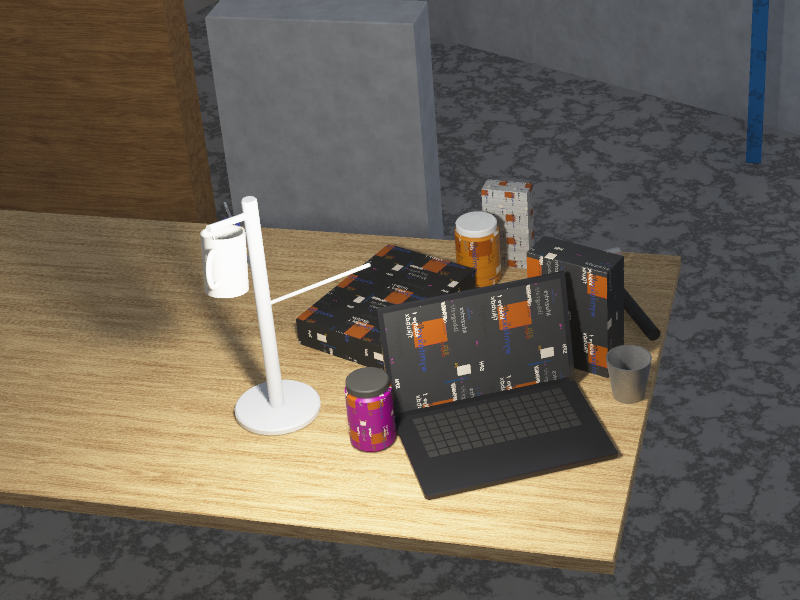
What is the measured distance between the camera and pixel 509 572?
381.5cm

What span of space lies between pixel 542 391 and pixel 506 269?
42.5 centimetres

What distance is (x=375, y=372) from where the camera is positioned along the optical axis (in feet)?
9.019

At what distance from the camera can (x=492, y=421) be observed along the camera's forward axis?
280.0 centimetres

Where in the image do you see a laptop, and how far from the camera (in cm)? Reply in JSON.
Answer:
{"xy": [488, 386], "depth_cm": 284.9}

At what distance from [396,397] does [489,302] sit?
0.736 feet

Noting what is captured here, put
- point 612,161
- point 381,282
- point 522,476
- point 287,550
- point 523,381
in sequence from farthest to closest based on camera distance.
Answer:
point 612,161 > point 287,550 > point 381,282 > point 523,381 > point 522,476

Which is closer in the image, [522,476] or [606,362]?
[522,476]

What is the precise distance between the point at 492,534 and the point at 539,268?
51.3cm

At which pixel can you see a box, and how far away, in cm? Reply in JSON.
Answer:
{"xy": [511, 218], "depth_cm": 317.0}

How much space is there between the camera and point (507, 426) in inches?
109.69

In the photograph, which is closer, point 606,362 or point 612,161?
point 606,362

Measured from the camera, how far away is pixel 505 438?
276.0cm

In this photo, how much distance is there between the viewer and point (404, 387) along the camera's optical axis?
9.233 ft

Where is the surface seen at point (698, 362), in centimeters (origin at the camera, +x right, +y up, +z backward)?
(79.6, -16.7, -445.2)

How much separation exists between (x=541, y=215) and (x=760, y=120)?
0.766 m

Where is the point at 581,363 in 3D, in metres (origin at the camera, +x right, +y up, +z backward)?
(0.317, -0.111, -2.918)

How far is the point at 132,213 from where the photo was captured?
202.61 inches

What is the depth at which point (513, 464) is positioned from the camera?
2.700 metres
